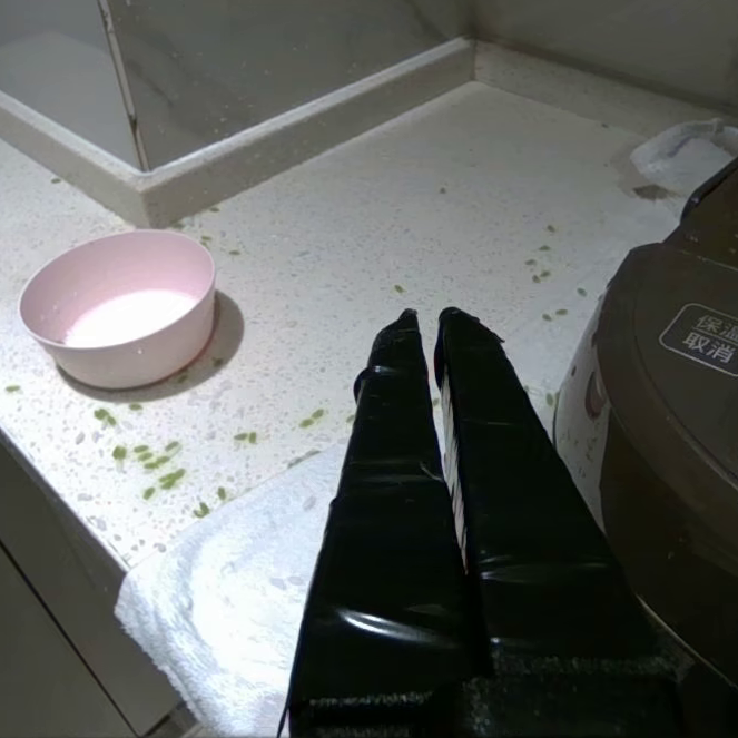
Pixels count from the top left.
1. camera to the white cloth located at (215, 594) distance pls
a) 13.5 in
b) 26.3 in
a
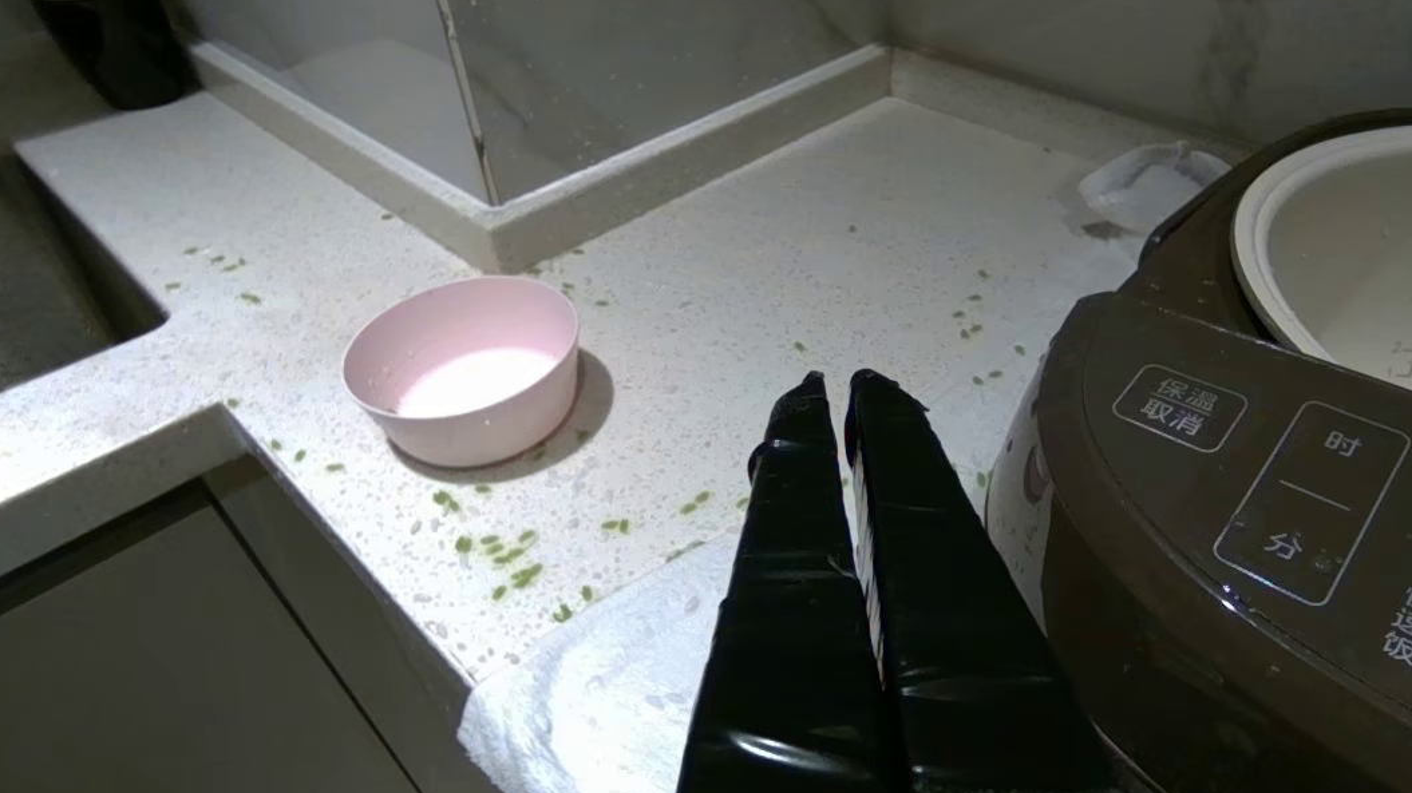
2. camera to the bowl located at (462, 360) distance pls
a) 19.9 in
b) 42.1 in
a
